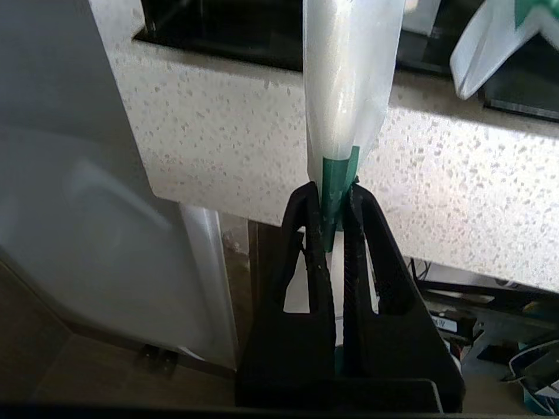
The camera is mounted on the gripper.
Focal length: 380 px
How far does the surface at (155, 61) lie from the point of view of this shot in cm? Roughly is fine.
22 cm
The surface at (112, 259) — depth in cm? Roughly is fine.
86 cm
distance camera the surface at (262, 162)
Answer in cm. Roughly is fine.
25 cm
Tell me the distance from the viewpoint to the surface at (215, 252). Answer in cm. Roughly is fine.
74 cm
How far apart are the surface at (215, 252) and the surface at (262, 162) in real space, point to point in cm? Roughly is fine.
51 cm
